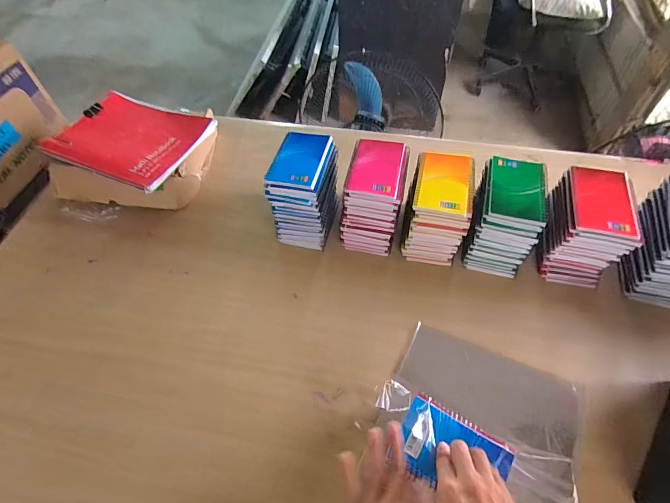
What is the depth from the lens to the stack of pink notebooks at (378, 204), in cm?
67.2
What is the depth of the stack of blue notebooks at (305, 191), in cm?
68.9
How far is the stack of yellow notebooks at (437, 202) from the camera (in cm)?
65.8
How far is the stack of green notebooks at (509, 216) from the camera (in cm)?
64.1
